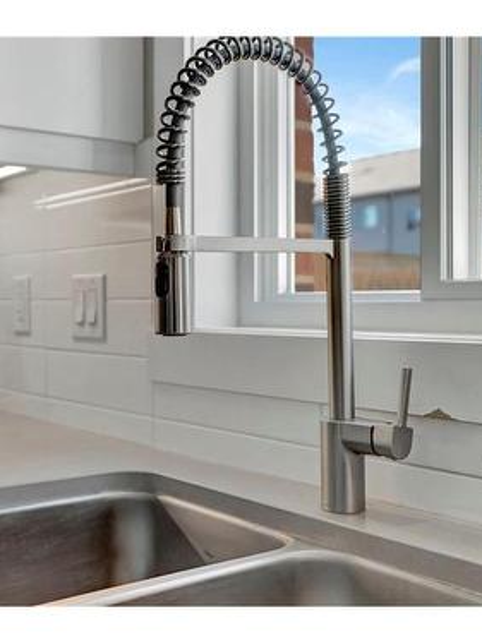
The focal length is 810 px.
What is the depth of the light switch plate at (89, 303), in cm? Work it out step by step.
Endpoints: (89, 274), (89, 341)
Real size ≈ 13.2 cm
Size in the image = 341 - 274 = 67 px
Distance = focal length × real size / size in the image = 810 × 13.2 / 67 = 159.6 cm
